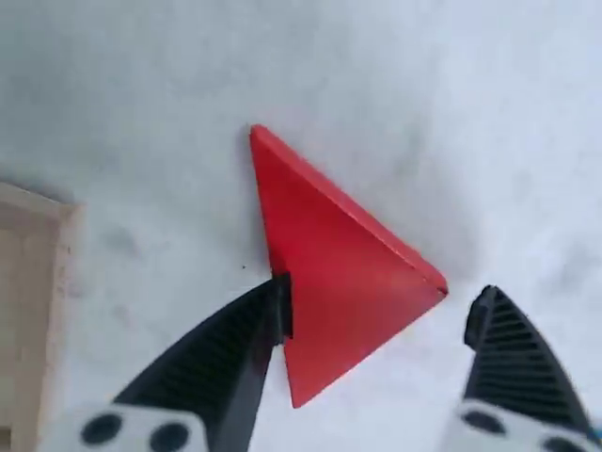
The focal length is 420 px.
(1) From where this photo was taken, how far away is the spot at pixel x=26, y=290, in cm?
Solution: 12.9 cm
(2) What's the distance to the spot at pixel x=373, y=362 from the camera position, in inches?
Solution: 5.7 in
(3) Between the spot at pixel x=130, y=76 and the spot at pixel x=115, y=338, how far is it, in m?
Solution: 0.089 m
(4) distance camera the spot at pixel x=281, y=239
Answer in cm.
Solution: 11.5 cm
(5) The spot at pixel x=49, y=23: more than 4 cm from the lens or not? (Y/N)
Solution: Y
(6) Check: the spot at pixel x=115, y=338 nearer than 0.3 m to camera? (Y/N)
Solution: Y
